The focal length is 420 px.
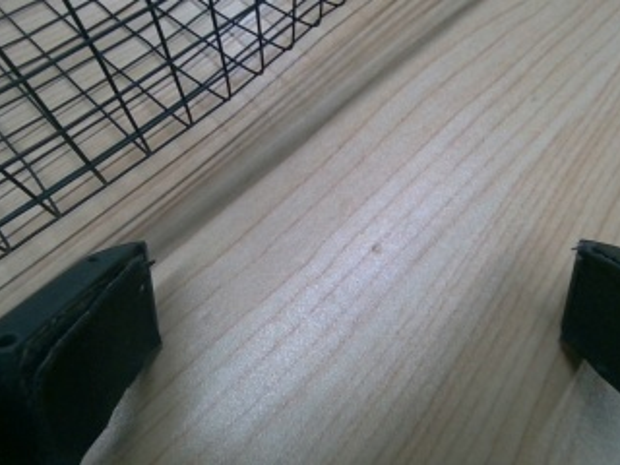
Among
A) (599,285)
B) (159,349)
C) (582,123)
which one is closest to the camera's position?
(599,285)

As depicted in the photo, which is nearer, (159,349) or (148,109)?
(159,349)

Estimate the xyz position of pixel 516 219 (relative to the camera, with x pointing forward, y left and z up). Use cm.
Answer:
(10.7, -5.3, 0.3)

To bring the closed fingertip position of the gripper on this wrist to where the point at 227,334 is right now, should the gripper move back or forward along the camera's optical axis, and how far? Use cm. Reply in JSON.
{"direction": "back", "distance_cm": 1.7}

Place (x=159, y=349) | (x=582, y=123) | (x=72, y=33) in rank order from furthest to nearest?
(x=72, y=33)
(x=582, y=123)
(x=159, y=349)

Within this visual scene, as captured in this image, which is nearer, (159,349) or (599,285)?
(599,285)

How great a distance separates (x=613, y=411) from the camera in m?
0.083

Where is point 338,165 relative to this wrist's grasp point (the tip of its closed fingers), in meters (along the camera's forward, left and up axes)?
(0.003, 0.003, 0.026)

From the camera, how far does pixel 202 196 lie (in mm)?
113

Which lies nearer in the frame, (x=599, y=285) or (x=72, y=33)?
(x=599, y=285)

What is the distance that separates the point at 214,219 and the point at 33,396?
0.205 feet

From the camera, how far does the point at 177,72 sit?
5.24 inches

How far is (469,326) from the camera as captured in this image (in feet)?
0.313

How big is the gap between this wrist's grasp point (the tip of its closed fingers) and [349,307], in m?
0.018

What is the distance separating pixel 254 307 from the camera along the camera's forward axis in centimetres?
9.9

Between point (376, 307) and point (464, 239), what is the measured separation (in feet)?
0.095

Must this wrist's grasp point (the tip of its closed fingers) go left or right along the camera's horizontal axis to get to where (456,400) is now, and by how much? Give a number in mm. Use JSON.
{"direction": "right", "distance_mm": 20}

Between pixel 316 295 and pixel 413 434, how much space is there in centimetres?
3.6

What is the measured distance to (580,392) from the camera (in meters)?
0.089

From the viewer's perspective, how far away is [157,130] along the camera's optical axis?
0.402ft

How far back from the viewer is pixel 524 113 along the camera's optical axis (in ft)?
0.408

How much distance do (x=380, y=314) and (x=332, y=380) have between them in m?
0.018

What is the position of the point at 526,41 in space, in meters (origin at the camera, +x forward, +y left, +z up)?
(0.138, -0.072, 0.063)

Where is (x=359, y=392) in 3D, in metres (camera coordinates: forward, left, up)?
(0.090, -0.011, -0.034)

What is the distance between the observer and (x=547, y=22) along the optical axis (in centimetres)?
14.2

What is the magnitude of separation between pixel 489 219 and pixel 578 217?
0.077 feet

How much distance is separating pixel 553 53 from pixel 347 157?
3.18 inches
